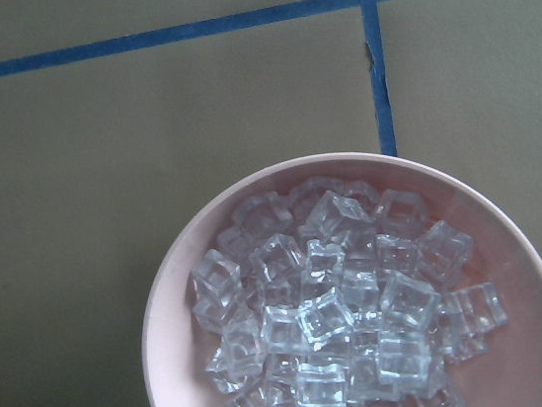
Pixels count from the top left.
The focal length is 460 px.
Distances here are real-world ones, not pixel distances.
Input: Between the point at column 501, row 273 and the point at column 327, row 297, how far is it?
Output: 9.2 cm
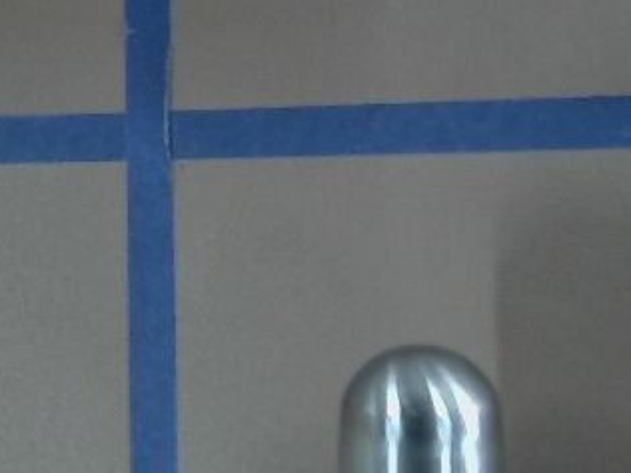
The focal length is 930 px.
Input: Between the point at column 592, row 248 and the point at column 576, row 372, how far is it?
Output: 2.3 cm
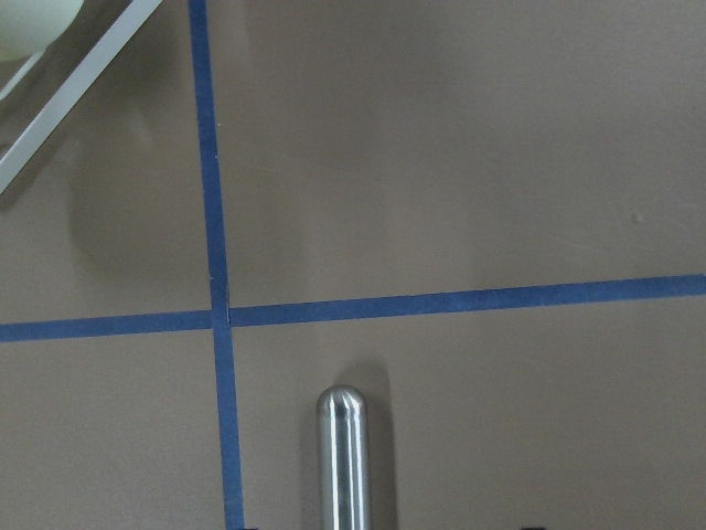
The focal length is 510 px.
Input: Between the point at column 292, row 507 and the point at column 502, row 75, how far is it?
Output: 23.8 cm
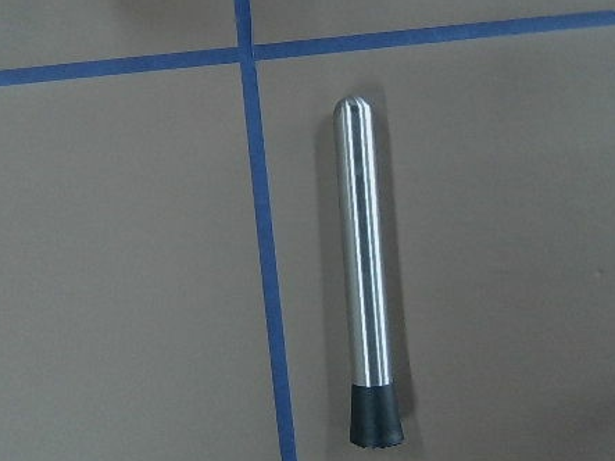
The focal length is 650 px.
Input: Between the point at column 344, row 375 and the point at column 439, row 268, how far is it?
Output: 9.0 cm
